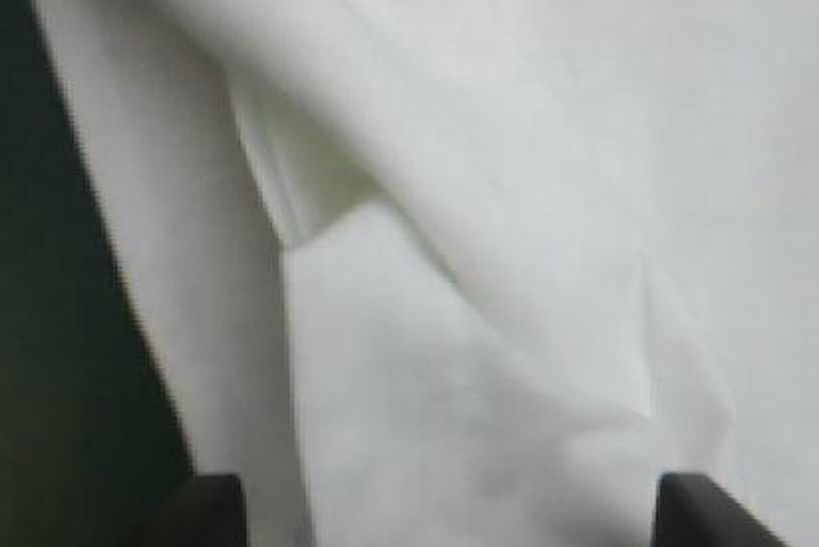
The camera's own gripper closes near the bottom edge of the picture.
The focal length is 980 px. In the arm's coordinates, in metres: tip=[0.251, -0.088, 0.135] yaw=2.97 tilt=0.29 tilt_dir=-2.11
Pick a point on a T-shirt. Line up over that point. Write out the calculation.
T-shirt: at (716, 156)
Where the gripper would land: (425, 436)
Offset right in the image ≈ 0.052 m
Offset up in the image ≈ 0.048 m
Image right, in the arm's axes = (cos(yaw), sin(yaw)) = (cos(2.97), sin(2.97)) = (-0.985, 0.171)
Image up, in the arm's axes = (-sin(yaw), cos(yaw)) = (-0.171, -0.985)
Move = offset right * image right + offset up * image up = 0.052 * (-0.985, 0.171) + 0.048 * (-0.171, -0.985) = (-0.059, -0.038) m
Goal = tip + move = (0.251, -0.088) + (-0.059, -0.038) = (0.192, -0.126) m
Distance to move = sqrt((-0.059)^2 + (-0.038)^2) = 0.070 m
Lined up before the move (within 0.02 m)? 0.070 >= 0.02, so no
